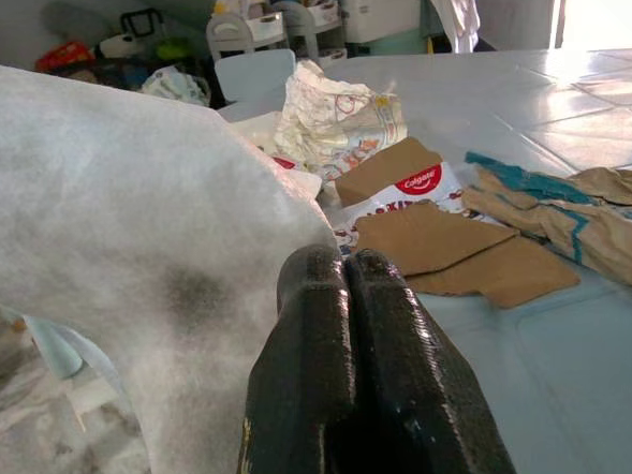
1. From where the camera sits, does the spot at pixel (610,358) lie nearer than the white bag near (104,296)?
nope
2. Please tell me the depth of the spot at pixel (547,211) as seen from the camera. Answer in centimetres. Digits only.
24.6
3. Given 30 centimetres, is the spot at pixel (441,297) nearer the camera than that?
yep
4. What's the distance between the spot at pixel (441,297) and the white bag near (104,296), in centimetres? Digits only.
16.8
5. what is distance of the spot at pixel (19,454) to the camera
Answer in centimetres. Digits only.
105.0
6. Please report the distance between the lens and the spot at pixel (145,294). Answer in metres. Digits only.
0.111
